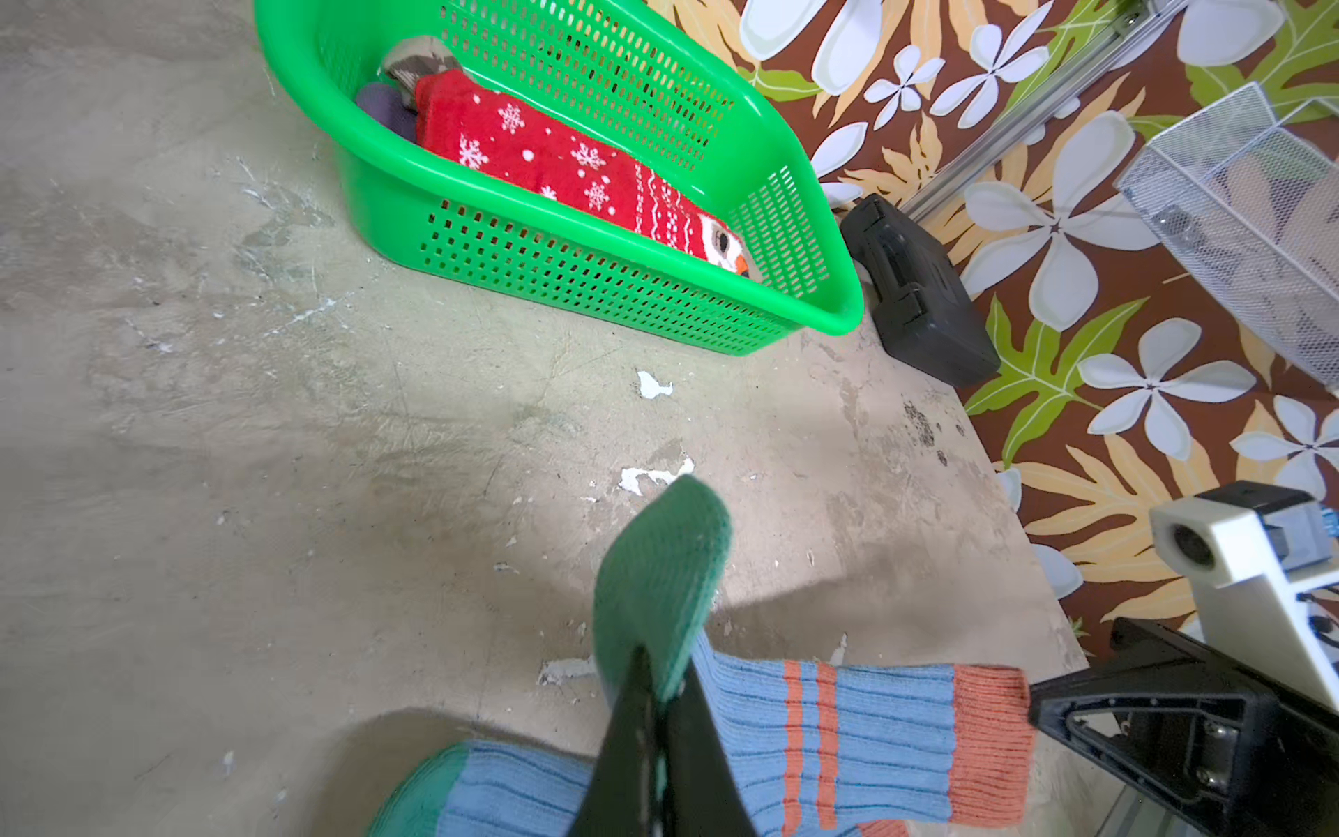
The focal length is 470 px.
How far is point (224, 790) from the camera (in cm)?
15.0
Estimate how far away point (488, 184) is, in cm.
19.3
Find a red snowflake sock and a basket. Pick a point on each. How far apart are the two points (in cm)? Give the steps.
Red snowflake sock: pixel (476, 126), depth ≈ 27.6 cm
Basket: pixel (597, 62), depth ≈ 38.4 cm
Offset across the image ≈ 12.4 cm
Depth offset = 38.4 - 27.6 = 10.8 cm
Total distance = √(offset across the image² + depth offset²) = √(12.4² + 10.8²) = 16.4 cm
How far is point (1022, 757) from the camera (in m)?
0.232
